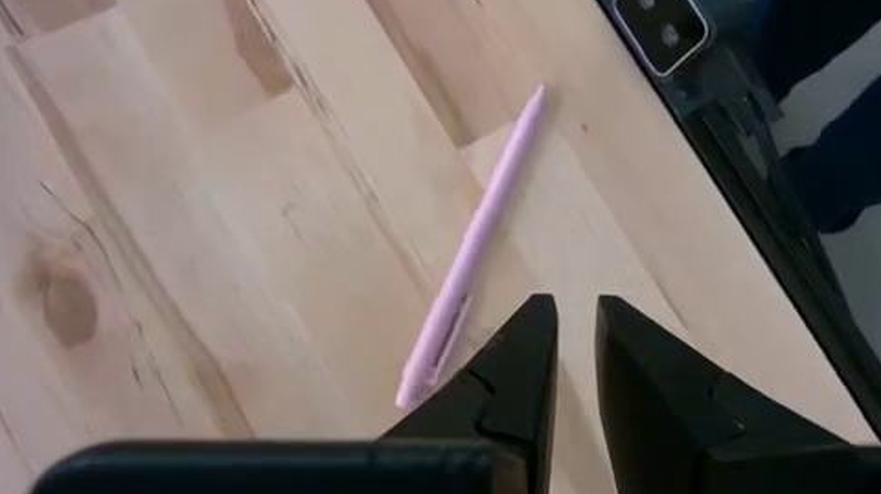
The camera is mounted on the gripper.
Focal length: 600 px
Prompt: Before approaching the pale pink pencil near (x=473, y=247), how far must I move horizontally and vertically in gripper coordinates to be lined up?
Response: 3.4 cm left, 3.9 cm down

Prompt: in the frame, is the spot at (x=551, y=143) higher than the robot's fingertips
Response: yes

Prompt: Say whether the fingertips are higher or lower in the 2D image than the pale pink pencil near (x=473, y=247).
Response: lower

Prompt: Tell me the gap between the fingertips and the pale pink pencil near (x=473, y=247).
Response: 14.2 cm

